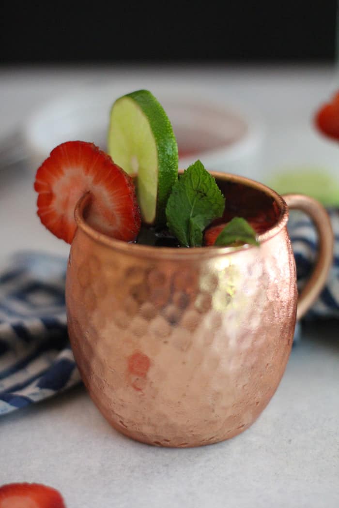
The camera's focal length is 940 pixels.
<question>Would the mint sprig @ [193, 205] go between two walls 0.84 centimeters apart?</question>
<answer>no</answer>
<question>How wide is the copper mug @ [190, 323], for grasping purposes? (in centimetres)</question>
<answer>around 10.1 centimeters</answer>
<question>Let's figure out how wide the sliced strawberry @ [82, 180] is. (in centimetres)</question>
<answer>around 3.7 centimeters</answer>
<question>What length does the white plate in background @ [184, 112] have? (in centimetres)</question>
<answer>around 15.7 centimeters</answer>
